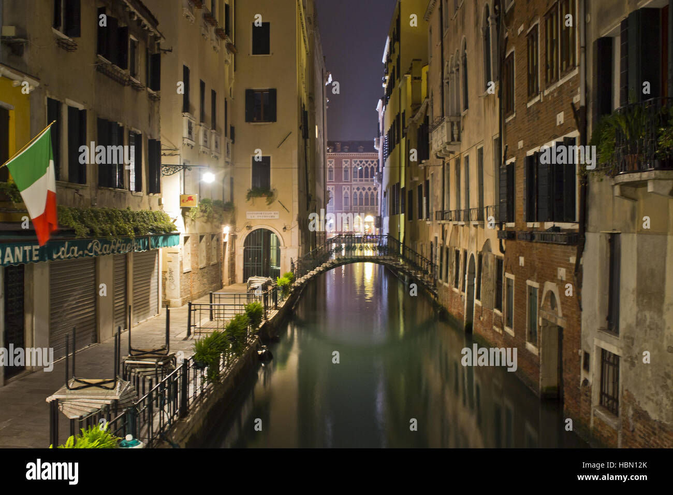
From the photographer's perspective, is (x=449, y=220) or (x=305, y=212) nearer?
(x=449, y=220)

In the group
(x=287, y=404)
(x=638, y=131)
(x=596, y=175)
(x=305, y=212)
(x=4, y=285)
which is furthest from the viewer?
(x=305, y=212)

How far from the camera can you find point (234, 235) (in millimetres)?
27641

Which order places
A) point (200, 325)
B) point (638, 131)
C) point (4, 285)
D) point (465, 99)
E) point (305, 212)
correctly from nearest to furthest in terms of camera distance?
point (638, 131)
point (4, 285)
point (200, 325)
point (465, 99)
point (305, 212)

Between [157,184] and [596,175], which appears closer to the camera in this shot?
[596,175]

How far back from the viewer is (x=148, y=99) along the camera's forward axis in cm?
1686

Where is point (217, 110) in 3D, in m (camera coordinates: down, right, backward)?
(-6.04, -5.25, -24.47)

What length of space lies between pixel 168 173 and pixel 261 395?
29.8 ft

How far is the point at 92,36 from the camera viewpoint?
43.9 ft

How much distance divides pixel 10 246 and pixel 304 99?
26.8 meters

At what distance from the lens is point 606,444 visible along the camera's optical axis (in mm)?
8352

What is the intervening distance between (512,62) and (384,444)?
9.61m

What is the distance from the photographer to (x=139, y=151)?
16125mm

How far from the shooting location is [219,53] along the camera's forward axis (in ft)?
81.5

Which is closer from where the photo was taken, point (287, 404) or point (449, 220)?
point (287, 404)

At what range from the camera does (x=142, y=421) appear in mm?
8375

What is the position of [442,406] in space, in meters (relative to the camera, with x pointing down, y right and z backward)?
(3.69, 2.48, -12.93)

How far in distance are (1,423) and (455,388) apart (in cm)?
1010

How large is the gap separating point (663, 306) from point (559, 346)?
480 cm

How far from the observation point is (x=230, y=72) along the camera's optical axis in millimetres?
27297

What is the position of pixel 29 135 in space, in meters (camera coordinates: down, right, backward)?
(-2.11, -5.77, -10.45)

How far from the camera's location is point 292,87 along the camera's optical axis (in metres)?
28.3

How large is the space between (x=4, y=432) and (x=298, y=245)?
21.3 meters
